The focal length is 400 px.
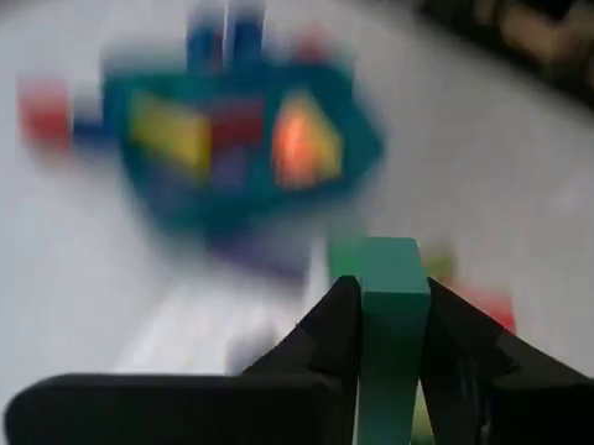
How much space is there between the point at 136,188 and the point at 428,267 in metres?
0.222

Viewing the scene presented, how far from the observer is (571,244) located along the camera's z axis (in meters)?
0.371

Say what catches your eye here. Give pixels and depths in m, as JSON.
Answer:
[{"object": "green block", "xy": [387, 334], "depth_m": 0.084}]

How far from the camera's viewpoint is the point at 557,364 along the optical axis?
5.8 cm

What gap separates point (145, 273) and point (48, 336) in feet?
0.213

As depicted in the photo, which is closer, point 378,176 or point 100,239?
point 100,239

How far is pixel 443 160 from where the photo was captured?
0.399 meters

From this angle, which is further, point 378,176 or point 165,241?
point 378,176

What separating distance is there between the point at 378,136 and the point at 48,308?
25.6 cm

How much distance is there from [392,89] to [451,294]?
402mm

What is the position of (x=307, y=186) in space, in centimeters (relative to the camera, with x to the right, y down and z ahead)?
(0.8, -2.7, 29.7)

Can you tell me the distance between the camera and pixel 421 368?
3.31 inches

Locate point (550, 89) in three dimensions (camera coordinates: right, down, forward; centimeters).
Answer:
(34.3, -18.1, 51.1)

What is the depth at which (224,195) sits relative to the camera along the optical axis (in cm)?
26.4

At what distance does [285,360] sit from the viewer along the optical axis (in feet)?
0.206

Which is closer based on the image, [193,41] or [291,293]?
[291,293]

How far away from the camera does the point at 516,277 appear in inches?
13.27

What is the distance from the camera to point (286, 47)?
44.7 centimetres
